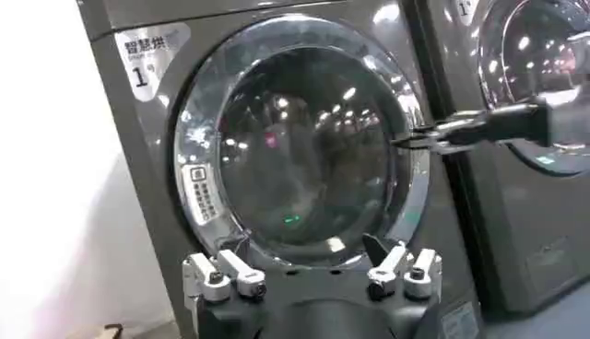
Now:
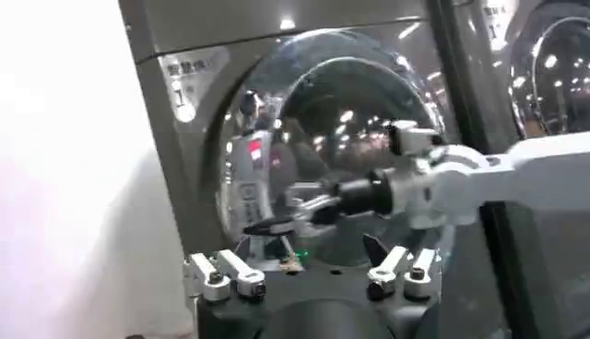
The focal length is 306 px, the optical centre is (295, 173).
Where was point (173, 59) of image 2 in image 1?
[131, 35]
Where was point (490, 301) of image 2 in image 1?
[461, 280]
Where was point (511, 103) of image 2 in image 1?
[483, 87]
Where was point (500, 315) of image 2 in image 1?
[470, 293]
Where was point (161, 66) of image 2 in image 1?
[118, 43]
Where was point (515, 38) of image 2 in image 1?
[485, 16]
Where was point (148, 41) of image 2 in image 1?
[103, 17]
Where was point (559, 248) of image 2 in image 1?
[527, 226]
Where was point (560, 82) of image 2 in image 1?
[531, 64]
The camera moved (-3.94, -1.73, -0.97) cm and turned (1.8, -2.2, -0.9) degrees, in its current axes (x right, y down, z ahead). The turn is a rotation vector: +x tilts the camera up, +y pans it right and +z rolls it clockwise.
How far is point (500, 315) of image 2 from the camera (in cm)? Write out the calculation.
Same point in image 1: (470, 293)
Lens distortion: small
With the camera's turn undone = (470, 293) rotated by (-1.8, 2.2, 0.9) degrees = (486, 310)
Shift in x = 486 − 500 = -14 px
Pixels from centre = 486 − 295 = 191 px
Depth = (focal length × move right − pixels from centre × move ahead) ÷ shift = (306 × (-3.94) − 191 × (-0.97)) ÷ (-14) = (-1205.64 − (-185.27)) ÷ (-14) = -1020.37 ÷ (-14) = 72.9 cm
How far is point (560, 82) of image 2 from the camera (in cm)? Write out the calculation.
Same point in image 1: (531, 64)
Lens distortion: small
With the camera's turn undone = (531, 64) rotated by (-1.8, 2.2, 0.9) degrees = (549, 75)
Shift in x = 549 − 560 = -11 px
Pixels from centre = 549 − 295 = 254 px
Depth = (focal length × move right − pixels from centre × move ahead) ÷ shift = (306 × (-3.94) − 254 × (-0.97)) ÷ (-11) = (-1205.64 − (-246.38)) ÷ (-11) = -959.26 ÷ (-11) = 87.2 cm
